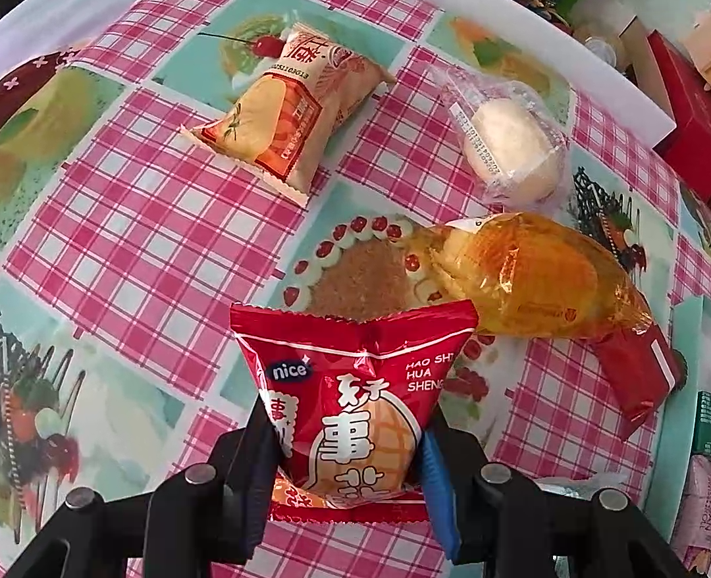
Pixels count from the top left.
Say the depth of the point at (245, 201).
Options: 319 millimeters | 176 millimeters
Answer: 176 millimeters
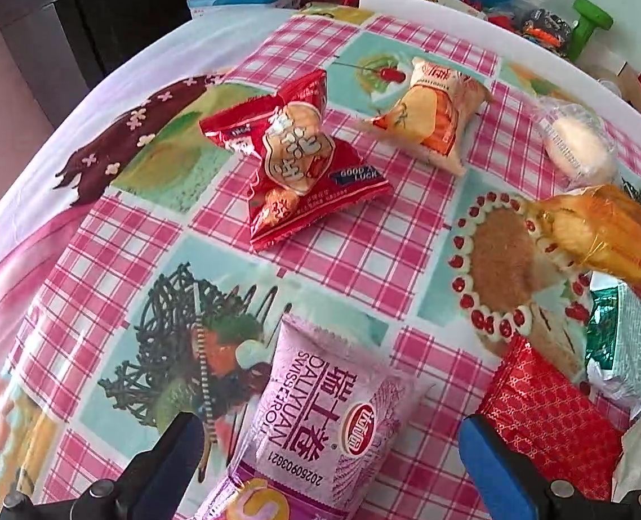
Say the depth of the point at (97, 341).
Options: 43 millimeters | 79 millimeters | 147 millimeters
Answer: 147 millimeters
